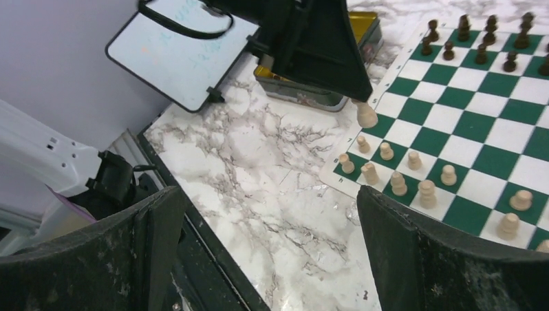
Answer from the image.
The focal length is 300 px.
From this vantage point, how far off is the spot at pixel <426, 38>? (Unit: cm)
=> 44.3
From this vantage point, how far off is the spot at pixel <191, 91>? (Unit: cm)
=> 60.2
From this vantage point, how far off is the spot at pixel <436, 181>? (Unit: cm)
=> 34.9
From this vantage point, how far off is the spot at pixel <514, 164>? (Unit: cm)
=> 32.0
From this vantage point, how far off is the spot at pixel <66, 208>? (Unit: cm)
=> 66.8
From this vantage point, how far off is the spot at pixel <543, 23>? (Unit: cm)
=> 39.2
